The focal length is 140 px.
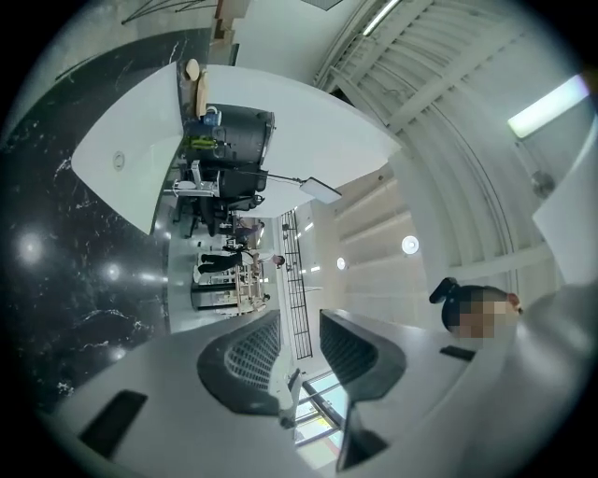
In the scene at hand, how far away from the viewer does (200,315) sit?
224.0 cm

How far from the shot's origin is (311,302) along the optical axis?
589.9 centimetres

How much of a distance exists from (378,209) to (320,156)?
15.304ft

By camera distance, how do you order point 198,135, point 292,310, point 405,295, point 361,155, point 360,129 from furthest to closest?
point 292,310 > point 405,295 > point 361,155 > point 360,129 > point 198,135

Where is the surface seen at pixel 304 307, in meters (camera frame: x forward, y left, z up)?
(5.792, -0.156, -2.880)

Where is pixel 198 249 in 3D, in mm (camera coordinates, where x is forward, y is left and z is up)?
(2419, 1991, -166)

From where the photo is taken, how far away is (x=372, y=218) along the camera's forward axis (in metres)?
5.576

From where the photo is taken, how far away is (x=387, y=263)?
4.872 meters

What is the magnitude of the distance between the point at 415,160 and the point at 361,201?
15.752ft

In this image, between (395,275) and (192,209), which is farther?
(395,275)

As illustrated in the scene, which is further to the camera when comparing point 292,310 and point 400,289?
point 292,310

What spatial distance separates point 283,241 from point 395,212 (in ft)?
15.377

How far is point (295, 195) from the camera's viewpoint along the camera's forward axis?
328.9cm

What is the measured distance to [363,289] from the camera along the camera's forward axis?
229.61 inches

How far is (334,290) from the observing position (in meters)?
6.338

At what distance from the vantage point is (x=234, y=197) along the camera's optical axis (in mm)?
1899

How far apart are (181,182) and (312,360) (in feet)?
23.784
